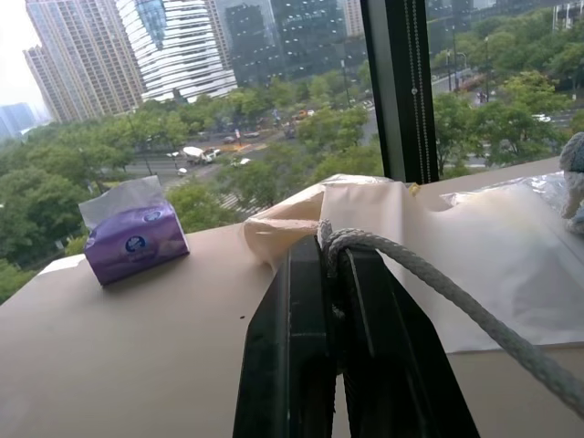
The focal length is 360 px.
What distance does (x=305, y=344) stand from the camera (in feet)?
0.162

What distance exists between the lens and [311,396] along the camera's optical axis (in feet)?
0.154

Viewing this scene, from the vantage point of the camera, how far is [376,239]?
0.073 metres

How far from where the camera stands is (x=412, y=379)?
0.148 feet

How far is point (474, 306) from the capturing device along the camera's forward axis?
68mm

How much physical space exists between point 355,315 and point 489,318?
30 mm

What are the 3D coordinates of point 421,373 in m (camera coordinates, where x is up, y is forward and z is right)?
(-0.019, 0.046, 0.016)

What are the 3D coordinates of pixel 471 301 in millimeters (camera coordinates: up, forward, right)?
(-15, 69, 34)

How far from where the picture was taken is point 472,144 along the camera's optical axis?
0.805 m

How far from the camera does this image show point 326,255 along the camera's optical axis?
0.236ft

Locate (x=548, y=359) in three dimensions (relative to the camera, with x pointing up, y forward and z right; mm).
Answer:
(-22, 58, 42)

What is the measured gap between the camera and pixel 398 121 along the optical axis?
26.53 inches

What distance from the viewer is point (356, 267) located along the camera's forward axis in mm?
64

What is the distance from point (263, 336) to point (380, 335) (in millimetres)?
17
